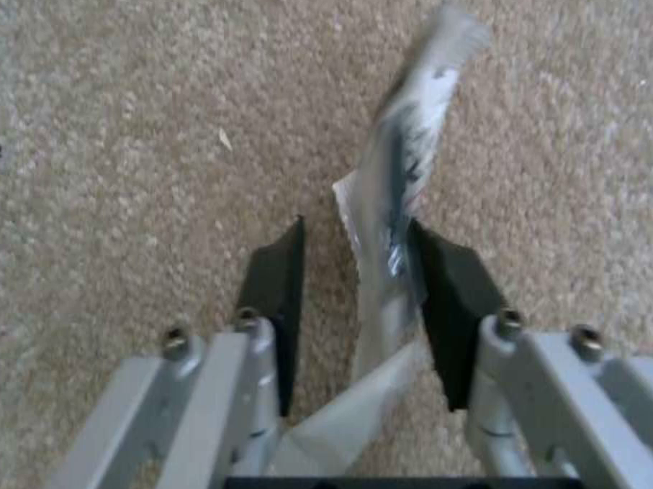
I'd like the distance from the camera to the surface at (x=511, y=46).

6.1 inches from the camera.

Has the surface at (x=111, y=216) got more than 8.6 inches of space between it and the camera? True or false?

false

Find the depth of the surface at (x=354, y=215).

The surface at (x=354, y=215) sits about 4.9 inches away.

What is the distance between the camera and the surface at (x=615, y=86)?

That's 6.2 inches.

which is nearer, the surface at (x=26, y=287) or the surface at (x=624, y=25)

It's the surface at (x=26, y=287).

camera to the surface at (x=277, y=200) distance pls

5.5 inches from the camera.

